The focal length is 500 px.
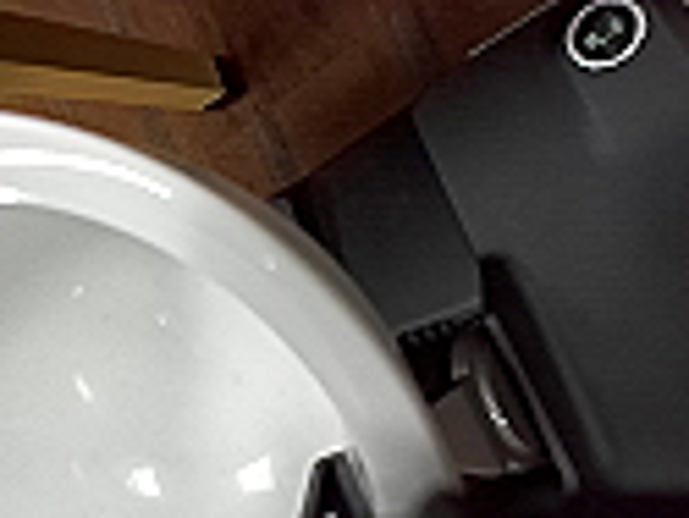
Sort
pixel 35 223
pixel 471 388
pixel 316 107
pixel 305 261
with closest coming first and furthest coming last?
pixel 305 261 < pixel 35 223 < pixel 471 388 < pixel 316 107

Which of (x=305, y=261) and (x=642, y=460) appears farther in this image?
(x=642, y=460)

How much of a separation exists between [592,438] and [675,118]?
268mm

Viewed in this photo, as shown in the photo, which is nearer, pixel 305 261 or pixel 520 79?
pixel 305 261

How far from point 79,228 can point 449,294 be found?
442 millimetres

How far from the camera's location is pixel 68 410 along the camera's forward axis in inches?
6.11

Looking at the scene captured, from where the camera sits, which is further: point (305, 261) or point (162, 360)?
point (162, 360)

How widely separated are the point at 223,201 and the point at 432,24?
2.437 ft

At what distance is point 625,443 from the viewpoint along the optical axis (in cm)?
43.4

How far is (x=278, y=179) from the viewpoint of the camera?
36.61 inches

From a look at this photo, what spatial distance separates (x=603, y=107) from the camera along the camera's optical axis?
0.429 meters

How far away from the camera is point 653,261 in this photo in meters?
0.423

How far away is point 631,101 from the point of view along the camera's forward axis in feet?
1.372

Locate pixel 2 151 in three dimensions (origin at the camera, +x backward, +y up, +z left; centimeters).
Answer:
(-10.5, 2.4, 7.6)

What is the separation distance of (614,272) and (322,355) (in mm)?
398

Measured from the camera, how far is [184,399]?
0.510ft

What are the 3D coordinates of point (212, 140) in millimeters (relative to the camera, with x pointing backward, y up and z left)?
(-1007, 245, 273)

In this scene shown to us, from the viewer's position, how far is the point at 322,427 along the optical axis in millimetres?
148

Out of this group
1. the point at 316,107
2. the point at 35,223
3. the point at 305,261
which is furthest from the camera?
the point at 316,107

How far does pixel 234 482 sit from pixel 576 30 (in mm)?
431

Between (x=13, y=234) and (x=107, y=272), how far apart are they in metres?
0.028

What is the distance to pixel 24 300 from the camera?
14.8 centimetres

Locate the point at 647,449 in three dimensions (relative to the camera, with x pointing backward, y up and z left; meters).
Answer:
(-0.427, -0.155, -0.245)
